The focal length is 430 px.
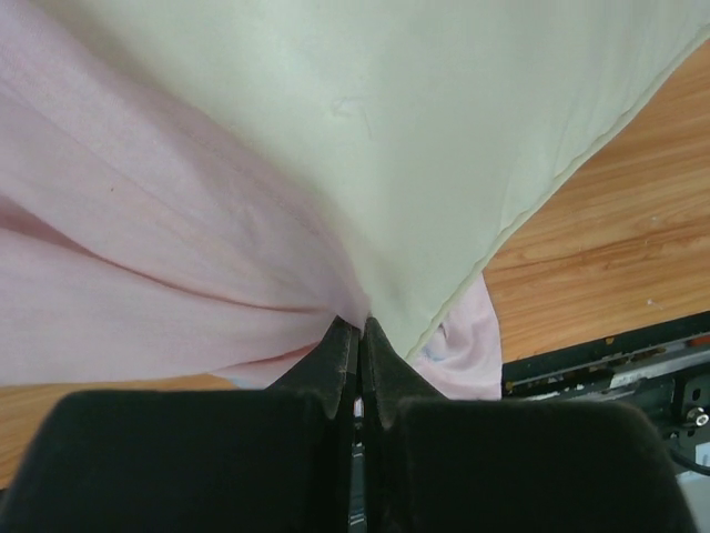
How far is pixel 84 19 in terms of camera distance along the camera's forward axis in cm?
15.7

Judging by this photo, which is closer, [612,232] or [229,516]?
[229,516]

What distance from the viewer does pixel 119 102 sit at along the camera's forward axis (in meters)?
0.161

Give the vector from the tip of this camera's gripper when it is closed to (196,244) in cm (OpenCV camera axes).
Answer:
(-6.9, -2.9, 3.5)

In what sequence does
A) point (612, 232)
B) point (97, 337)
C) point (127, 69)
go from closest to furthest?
point (127, 69), point (97, 337), point (612, 232)

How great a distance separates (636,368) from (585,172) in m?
0.159

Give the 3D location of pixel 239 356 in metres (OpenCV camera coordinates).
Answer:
(-0.059, 0.041, 0.207)

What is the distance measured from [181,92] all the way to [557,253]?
0.224m

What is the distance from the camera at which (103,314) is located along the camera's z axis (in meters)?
0.191

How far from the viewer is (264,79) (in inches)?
6.85

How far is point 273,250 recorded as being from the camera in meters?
0.187

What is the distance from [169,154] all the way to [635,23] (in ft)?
0.729

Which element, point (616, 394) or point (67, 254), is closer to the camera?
point (67, 254)

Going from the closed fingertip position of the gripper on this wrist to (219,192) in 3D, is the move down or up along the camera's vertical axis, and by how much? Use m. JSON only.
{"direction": "up", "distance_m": 0.050}

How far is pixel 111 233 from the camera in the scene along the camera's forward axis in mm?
180

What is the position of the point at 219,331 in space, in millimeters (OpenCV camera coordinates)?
(-66, 28, 200)

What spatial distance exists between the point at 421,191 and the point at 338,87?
60mm

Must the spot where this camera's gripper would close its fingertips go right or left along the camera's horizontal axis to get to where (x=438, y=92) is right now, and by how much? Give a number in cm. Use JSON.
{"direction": "right", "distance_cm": 3.5}

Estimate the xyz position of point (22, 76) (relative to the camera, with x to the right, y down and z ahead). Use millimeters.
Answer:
(-124, -71, 156)

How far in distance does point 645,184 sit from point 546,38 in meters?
0.121

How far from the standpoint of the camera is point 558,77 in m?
0.207

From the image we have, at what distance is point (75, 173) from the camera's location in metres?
0.171

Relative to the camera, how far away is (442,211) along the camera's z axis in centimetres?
21.3

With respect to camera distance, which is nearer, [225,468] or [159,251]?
[225,468]

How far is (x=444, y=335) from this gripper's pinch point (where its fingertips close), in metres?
0.121

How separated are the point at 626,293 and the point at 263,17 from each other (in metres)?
0.271

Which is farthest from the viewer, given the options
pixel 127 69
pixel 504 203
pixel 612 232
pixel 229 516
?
pixel 612 232
